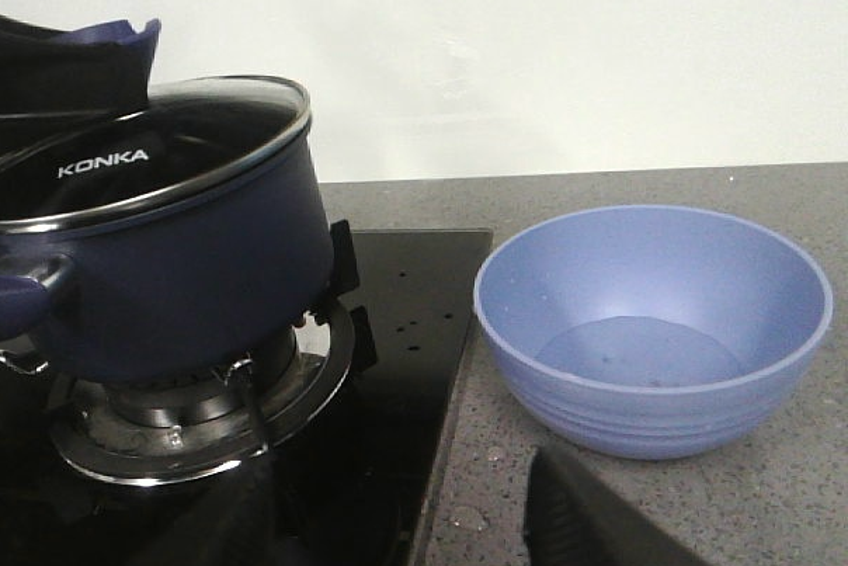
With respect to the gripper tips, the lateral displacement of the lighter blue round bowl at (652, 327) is 13.8 cm right.
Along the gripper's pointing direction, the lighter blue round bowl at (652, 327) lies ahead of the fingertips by 24.8 cm.
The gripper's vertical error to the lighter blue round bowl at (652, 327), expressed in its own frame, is 7.0 cm down.
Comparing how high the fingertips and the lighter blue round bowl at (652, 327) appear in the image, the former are lower.
